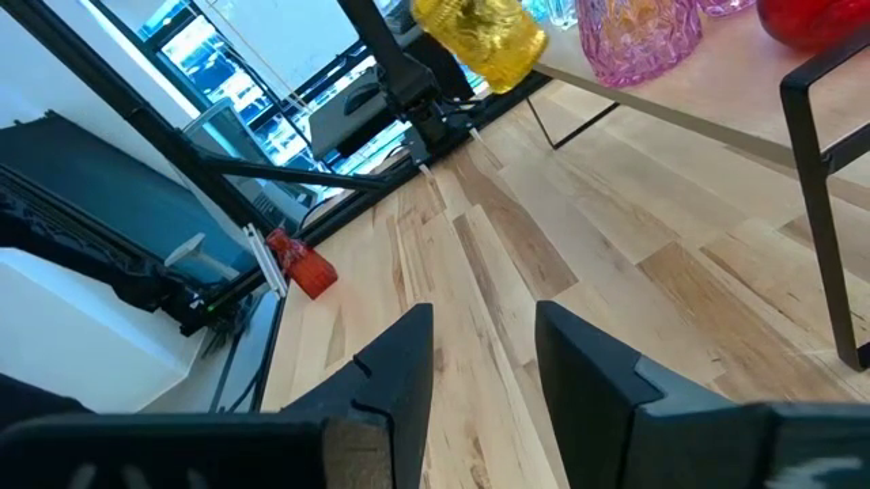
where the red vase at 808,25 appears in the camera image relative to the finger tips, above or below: above
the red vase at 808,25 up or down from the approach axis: up
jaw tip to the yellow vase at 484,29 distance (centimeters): 30
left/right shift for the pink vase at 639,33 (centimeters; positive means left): -11
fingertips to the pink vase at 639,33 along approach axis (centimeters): 20
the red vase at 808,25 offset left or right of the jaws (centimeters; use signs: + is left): -15
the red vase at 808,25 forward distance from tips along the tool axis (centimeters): 12
